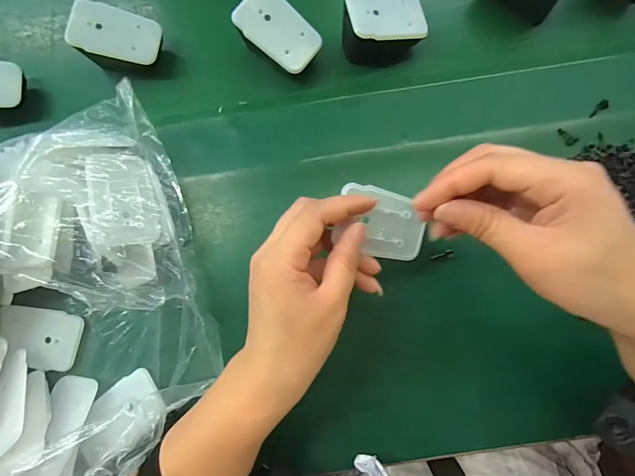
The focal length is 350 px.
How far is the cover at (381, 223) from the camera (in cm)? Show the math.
Edges: (332, 228), (421, 248)
True size ≈ 6.2 cm
Size in pixels = √((421 - 332)² + (248 - 228)²) = 91 px
Distance = focal length × true size / size in pixels = 350 × 6.2 / 91 = 23.8 cm
